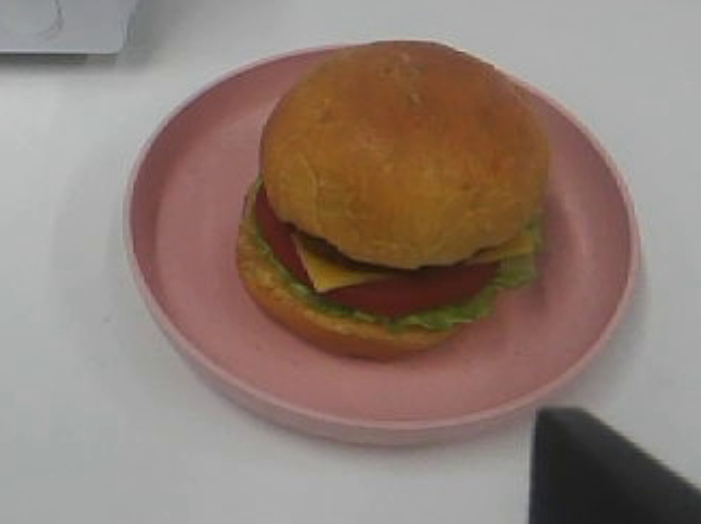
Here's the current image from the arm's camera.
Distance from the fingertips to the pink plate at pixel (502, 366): 31.2 cm.
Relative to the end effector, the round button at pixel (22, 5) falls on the left.
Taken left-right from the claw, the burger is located 6.2 cm right.
